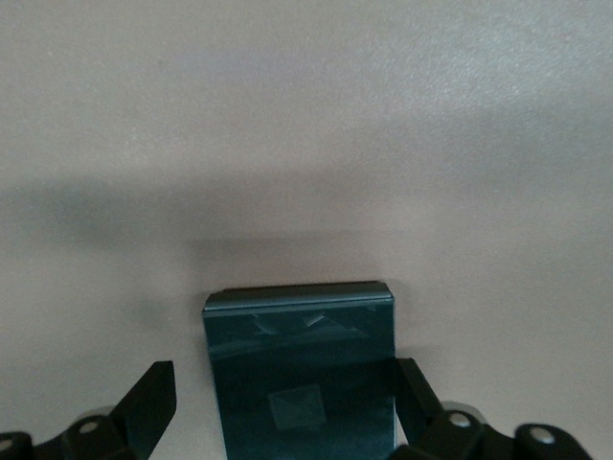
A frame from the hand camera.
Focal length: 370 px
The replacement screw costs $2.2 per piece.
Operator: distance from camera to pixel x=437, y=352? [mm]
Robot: Pixel x=437, y=352 is at a depth of 156 mm.
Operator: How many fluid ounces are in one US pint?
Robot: There are 16 US fluid ounces in one US pint.
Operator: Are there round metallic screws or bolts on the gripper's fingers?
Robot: Yes, there are.
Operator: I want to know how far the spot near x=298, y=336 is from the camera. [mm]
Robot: The range from the camera to the spot near x=298, y=336 is 138 mm.
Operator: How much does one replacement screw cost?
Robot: $2.2 per piece
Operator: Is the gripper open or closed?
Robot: The gripper's two fingers are spread apart, so it is open.
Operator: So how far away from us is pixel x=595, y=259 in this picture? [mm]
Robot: Pixel x=595, y=259 appears at a camera distance of 145 mm.
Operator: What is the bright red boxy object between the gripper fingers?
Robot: The boxy object there isn't bright red; it is a dark teal, glossy item, and I can't tell exactly what it is.
